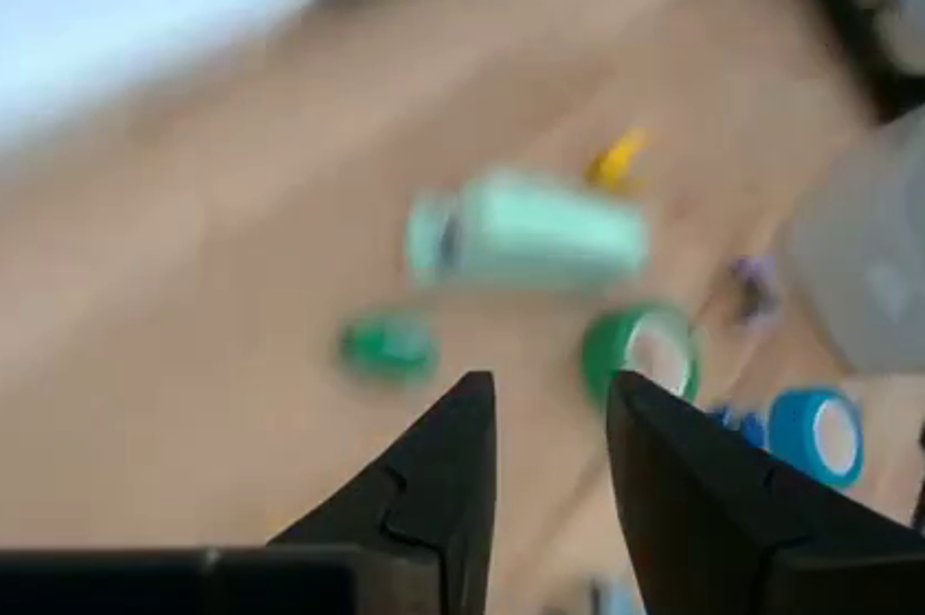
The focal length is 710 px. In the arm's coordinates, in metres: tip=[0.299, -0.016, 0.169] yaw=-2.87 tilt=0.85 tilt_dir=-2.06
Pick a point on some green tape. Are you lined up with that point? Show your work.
Green tape: at (640, 339)
Going straight down, the gripper lands at: (201, 418)
Offset right in the image ~ 0.202 m
Offset up in the image ~ 0.040 m
Image right, in the arm's axes = (cos(yaw), sin(yaw)) = (cos(-2.87), sin(-2.87)) = (-0.963, -0.268)
Image up, in the arm's axes = (-sin(yaw), cos(yaw)) = (0.268, -0.963)
Move = offset right * image right + offset up * image up = 0.202 * (-0.963, -0.268) + 0.040 * (0.268, -0.963) = (-0.184, -0.093) m
Target = tip + move = (0.299, -0.016) + (-0.184, -0.093) = (0.115, -0.109) m
Length of the move = sqrt((-0.184)**2 + (-0.093)**2) = 0.206 m
Lined up (within 0.02 m)? 0.206 >= 0.02, so no
